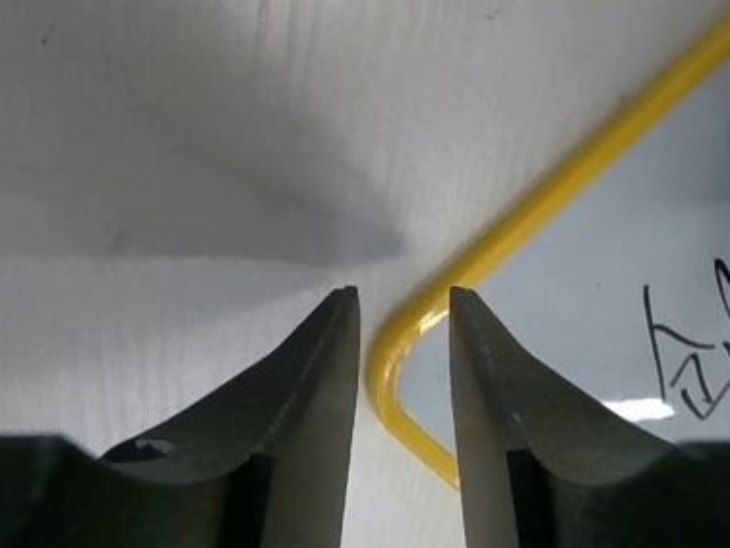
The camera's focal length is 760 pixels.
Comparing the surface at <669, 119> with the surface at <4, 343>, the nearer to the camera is the surface at <4, 343>.
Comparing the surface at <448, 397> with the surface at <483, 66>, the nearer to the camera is the surface at <483, 66>.
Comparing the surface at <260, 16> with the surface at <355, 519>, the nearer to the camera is the surface at <260, 16>.
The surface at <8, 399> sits 5.8 inches from the camera.
